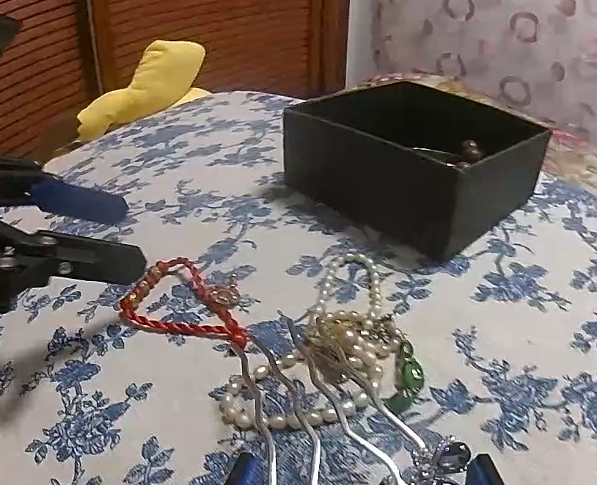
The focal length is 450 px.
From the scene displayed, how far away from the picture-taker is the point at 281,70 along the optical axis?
50.76 inches

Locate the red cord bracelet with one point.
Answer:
(184, 305)

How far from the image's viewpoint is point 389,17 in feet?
6.958

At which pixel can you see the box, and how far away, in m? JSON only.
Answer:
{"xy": [411, 180], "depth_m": 0.228}

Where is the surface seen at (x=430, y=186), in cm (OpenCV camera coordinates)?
(6.4, -3.0, 22.0)

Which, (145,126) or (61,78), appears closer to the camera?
(145,126)

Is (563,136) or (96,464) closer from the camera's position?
(96,464)

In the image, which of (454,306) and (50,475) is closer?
(50,475)

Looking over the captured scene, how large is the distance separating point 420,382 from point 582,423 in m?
0.072

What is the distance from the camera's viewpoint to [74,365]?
0.626ft

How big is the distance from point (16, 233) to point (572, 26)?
2.121m

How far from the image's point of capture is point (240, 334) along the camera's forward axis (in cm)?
19.9

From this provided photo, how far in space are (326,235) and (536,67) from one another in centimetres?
199.6

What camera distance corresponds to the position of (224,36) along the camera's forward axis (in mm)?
1079

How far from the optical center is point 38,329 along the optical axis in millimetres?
212

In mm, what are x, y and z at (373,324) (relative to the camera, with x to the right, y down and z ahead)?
(33, 36, 196)

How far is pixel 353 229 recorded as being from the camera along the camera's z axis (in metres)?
0.267

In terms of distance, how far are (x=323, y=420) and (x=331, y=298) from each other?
70 mm

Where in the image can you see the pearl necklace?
(287, 408)

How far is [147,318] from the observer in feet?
0.700
